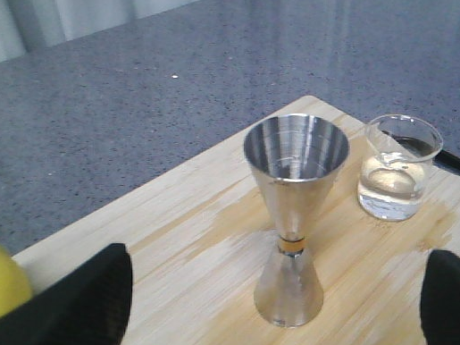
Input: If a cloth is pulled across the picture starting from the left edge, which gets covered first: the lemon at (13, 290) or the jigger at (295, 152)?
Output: The lemon.
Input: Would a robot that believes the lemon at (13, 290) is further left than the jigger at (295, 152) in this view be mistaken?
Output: No.
